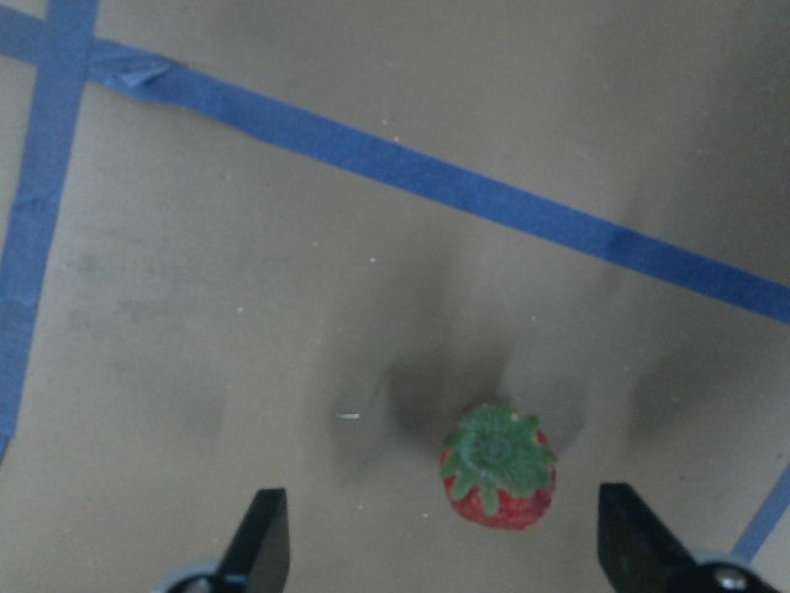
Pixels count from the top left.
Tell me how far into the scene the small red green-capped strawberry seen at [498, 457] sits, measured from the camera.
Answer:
about 6.2 in
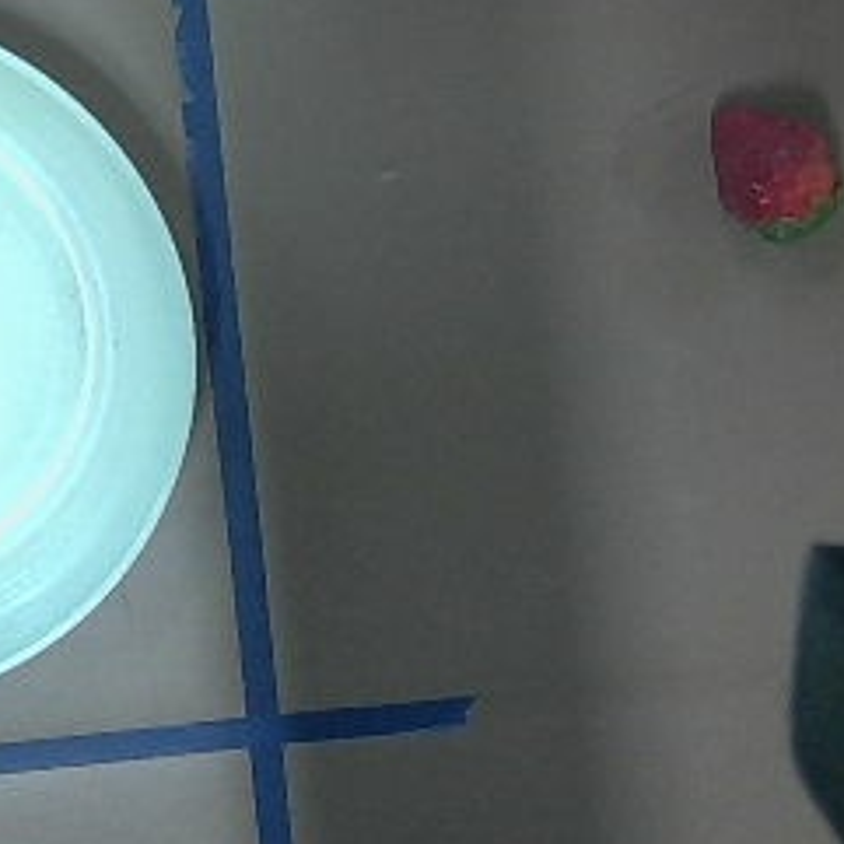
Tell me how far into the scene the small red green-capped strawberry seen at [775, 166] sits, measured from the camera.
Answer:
about 16.9 in
